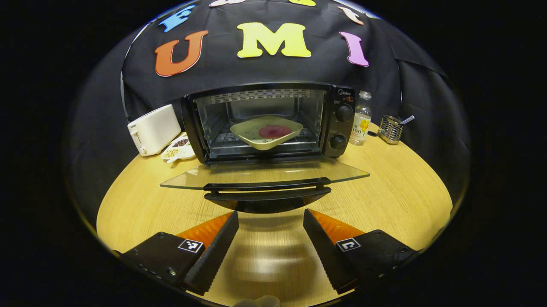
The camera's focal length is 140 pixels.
How far is the black electric oven at <265, 121> located from the spot at pixel <322, 174> in inches? Format: JSON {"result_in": 7.7}
Which is further off, the spot at pixel <384, 140> or the spot at pixel <322, 174>? Format: JSON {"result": "spot at pixel <384, 140>"}
What is the Euclidean distance between the spot at pixel <227, 80> and the spot at pixel <209, 167> in inches? Format: JSON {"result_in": 16.3}
Using depth, how far is the spot at pixel <295, 94> from the spot at pixel <384, 140> in inches? Format: JSON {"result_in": 15.7}
